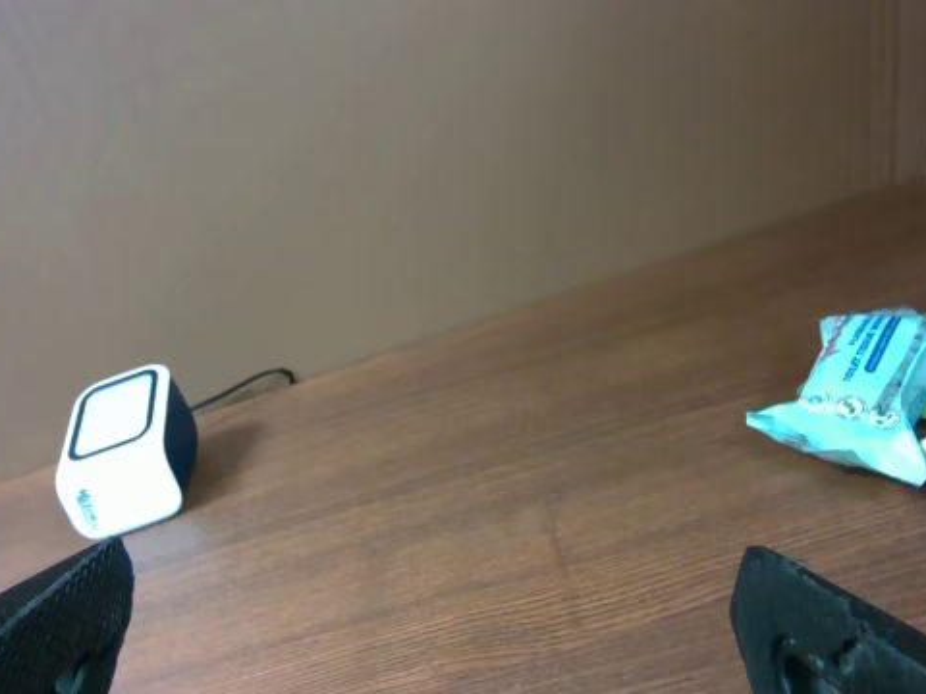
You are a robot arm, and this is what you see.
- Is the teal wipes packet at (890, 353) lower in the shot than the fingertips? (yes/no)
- No.
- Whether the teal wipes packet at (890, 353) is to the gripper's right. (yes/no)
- Yes.
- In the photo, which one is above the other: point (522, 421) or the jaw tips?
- Point (522, 421).
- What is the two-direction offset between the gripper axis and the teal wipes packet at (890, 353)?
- 241 mm right, 69 mm down.
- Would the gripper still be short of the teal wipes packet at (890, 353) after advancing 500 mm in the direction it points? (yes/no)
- No.
